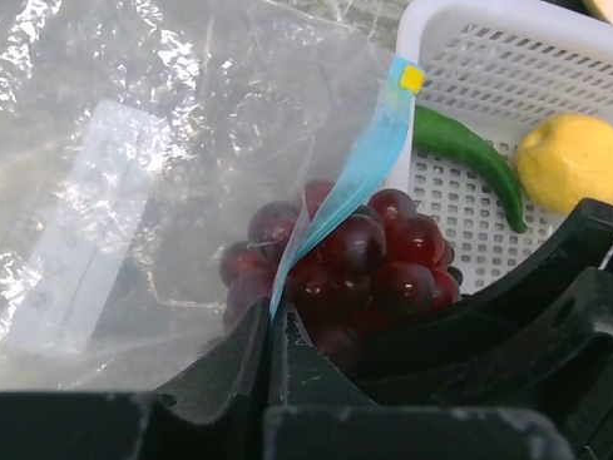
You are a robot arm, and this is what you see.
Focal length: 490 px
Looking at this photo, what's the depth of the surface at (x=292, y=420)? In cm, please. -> Roughly 3.2 cm.
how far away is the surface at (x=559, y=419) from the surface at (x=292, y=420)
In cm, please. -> About 8.7 cm, straight-line.
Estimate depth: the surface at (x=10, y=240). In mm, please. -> The depth is 279 mm.
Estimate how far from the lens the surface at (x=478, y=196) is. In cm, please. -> About 39.6 cm.
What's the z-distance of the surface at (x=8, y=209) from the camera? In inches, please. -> 11.0 in from the camera.
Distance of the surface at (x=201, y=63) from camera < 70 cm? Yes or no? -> yes
